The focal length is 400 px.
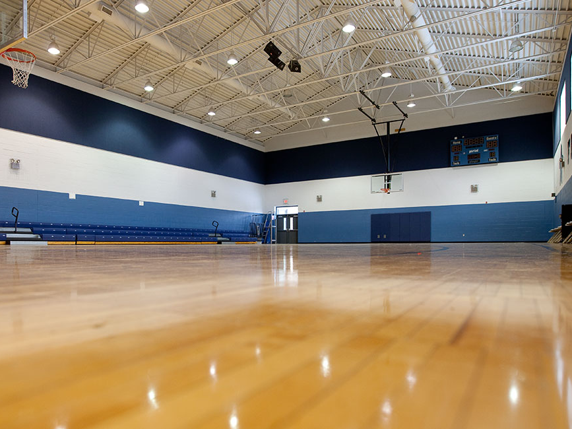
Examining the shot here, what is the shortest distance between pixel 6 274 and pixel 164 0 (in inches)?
356

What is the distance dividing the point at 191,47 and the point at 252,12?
188 centimetres

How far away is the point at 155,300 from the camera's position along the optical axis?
53cm

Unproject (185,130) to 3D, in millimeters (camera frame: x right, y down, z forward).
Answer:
(-3545, -2939, 13595)

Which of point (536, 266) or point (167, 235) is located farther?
point (167, 235)

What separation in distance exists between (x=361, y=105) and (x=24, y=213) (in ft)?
37.8

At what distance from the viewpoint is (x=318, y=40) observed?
11057 mm

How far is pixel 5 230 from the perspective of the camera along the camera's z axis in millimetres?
8298

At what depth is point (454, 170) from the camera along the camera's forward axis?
14594mm

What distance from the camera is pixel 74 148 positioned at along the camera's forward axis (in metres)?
10.1

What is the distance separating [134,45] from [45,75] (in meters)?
2.41

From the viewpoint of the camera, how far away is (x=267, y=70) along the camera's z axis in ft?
40.4

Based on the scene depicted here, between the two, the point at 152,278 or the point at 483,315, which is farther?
the point at 152,278

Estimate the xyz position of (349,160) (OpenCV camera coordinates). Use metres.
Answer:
(2.47, -2.18, 16.24)

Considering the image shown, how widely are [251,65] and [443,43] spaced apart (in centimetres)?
505

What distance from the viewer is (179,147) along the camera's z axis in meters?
13.3

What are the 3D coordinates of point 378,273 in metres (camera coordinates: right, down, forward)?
(0.23, 0.15, 1.06)

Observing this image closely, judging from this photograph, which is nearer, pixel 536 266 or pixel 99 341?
pixel 99 341

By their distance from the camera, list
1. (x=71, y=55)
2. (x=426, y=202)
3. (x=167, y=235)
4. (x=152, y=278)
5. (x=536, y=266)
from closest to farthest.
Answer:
(x=152, y=278) < (x=536, y=266) < (x=71, y=55) < (x=167, y=235) < (x=426, y=202)

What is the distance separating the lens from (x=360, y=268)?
1.28 m

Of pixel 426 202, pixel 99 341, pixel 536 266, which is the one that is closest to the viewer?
pixel 99 341

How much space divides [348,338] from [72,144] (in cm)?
1148

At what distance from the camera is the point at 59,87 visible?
32.3ft
